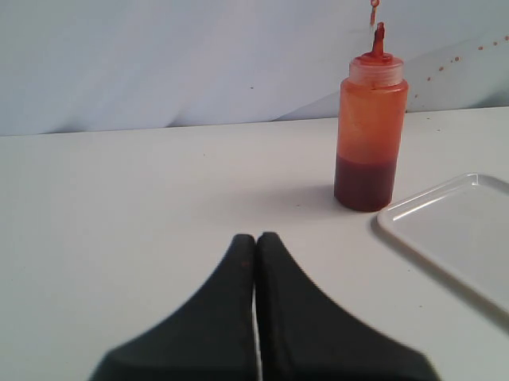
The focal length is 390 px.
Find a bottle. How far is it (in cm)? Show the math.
Location: (370, 128)
Endpoints: (339, 114), (403, 119)
Span in the image = sqrt((403 - 339)^2 + (119 - 114)^2) = 64 px
Physical span: about 6.6 cm
Distance = focal length * physical span / span in the image = 390 * 6.6 / 64 = 40.2 cm
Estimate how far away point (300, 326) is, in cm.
6.8
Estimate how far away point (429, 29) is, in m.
0.647
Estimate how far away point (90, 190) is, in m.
0.524
